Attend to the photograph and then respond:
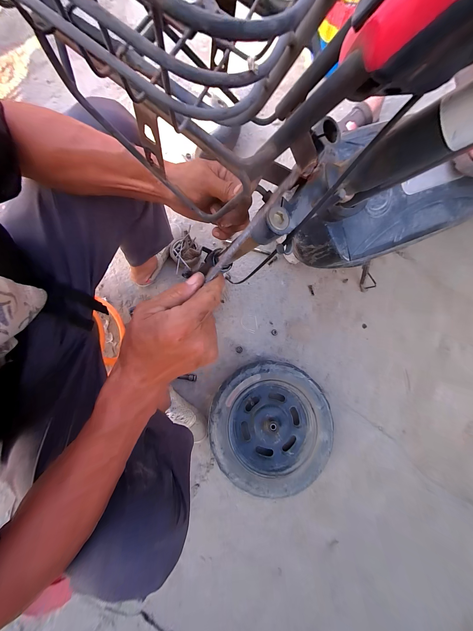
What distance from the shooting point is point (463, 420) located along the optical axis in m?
0.70

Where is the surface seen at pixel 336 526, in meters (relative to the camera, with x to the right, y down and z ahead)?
(0.314, 0.664, 0.648)

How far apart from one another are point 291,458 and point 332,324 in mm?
470

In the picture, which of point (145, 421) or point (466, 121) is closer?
point (466, 121)

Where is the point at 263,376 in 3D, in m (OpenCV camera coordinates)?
(0.086, 0.194, 0.652)

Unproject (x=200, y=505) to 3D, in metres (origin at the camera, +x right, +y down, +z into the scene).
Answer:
(-0.109, 0.580, 0.630)

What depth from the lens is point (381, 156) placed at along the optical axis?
18.3cm

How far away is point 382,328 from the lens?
0.76 meters

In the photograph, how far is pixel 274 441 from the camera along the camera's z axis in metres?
0.63

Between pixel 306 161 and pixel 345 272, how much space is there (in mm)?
656

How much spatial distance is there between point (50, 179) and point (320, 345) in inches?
32.00

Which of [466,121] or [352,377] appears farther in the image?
[352,377]

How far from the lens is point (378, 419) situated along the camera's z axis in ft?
2.31

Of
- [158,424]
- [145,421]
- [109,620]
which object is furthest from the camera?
[109,620]

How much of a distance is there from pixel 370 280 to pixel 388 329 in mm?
195

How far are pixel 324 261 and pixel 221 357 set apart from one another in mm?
468

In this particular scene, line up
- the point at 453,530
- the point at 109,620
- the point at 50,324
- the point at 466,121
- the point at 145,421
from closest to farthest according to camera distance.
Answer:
the point at 466,121 → the point at 145,421 → the point at 50,324 → the point at 109,620 → the point at 453,530

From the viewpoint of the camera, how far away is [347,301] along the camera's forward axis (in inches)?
31.01

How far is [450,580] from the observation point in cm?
60.0

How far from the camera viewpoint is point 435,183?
0.48 m

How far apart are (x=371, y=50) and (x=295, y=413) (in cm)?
73.1

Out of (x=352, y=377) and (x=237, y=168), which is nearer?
(x=237, y=168)

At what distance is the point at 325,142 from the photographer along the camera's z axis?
9.95 inches
